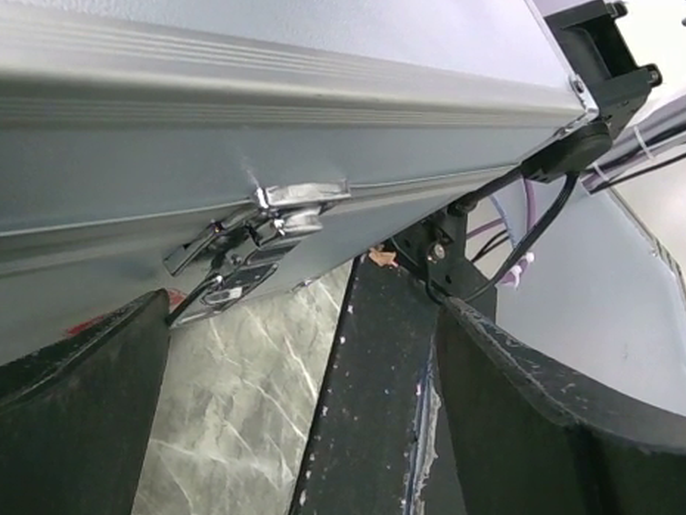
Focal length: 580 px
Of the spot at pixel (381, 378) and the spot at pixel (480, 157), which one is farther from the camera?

The spot at pixel (381, 378) is the more distant one.

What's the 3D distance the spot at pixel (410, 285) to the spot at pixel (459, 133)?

roughly 8.8 inches

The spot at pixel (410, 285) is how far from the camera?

Estimated at 14.3 inches.

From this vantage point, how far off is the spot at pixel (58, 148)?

Roughly 2.7 inches from the viewpoint.

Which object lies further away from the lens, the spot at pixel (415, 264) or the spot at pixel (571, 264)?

That's the spot at pixel (571, 264).

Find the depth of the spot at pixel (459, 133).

The spot at pixel (459, 133) sits about 5.7 inches away.

